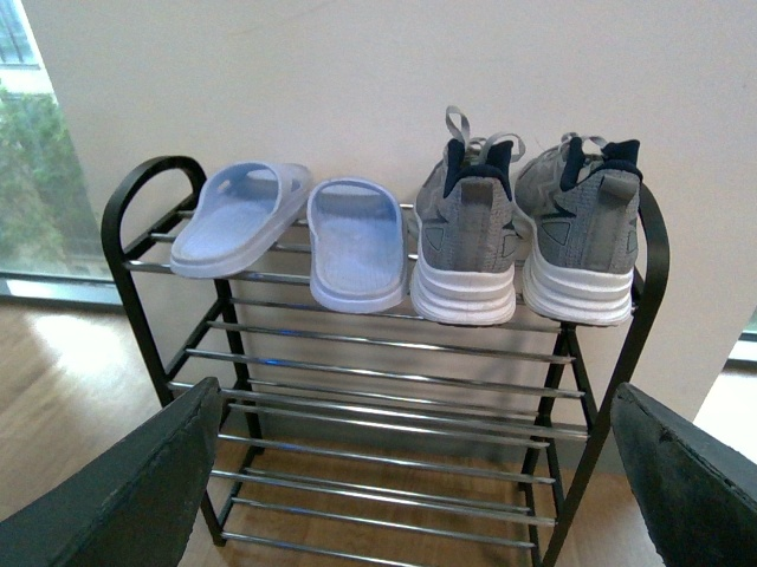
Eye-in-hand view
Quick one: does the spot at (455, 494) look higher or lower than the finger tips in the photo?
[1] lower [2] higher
[1]
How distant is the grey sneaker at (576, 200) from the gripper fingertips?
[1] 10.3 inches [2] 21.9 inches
[1]
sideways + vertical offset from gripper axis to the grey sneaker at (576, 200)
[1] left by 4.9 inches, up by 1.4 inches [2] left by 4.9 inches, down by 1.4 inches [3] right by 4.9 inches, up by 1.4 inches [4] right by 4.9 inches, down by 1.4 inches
[4]
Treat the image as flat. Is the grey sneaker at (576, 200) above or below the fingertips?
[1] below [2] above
[2]
